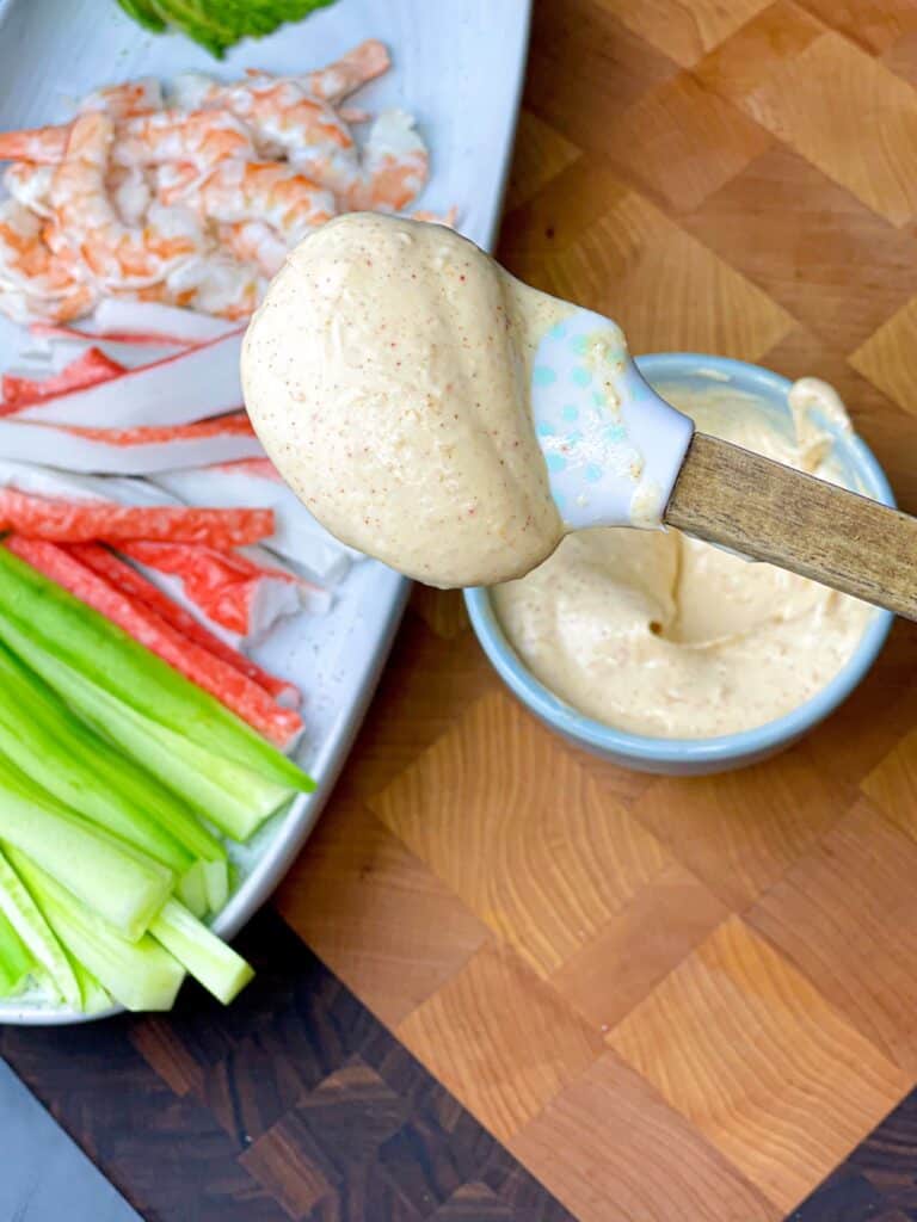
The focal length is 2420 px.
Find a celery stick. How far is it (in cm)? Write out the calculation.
Pixel: (104, 946)
Edges: (11, 856), (171, 1004)
Apparent span = sqrt((171 - 11)**2 + (1004 - 856)**2) = 218 px
Physical span ~ 5.6 cm
Distance from the camera = focal length * physical span / apparent span = 2420 * 5.6 / 218 = 62.2 cm
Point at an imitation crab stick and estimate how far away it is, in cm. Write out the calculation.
Pixel: (177, 618)
Edges: (67, 545), (297, 704)
Apparent span = sqrt((297 - 67)**2 + (704 - 545)**2) = 280 px
Physical span ~ 7.6 cm
Distance from the camera = focal length * physical span / apparent span = 2420 * 7.6 / 280 = 65.7 cm
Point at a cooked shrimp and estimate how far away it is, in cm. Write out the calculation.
Pixel: (311, 82)
Edges: (171, 94), (389, 65)
Apparent span = sqrt((389 - 171)**2 + (94 - 65)**2) = 220 px
Physical span ~ 6.3 cm
Distance from the camera = focal length * physical span / apparent span = 2420 * 6.3 / 220 = 69.3 cm
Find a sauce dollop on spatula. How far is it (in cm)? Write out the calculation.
Pixel: (407, 400)
Edges: (326, 227), (492, 582)
Apparent span = sqrt((492 - 326)**2 + (582 - 227)**2) = 392 px
Physical span ~ 8.2 cm
Distance from the camera = focal length * physical span / apparent span = 2420 * 8.2 / 392 = 50.6 cm
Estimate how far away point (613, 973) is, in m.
0.63
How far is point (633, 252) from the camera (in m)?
0.69
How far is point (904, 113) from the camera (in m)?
0.69
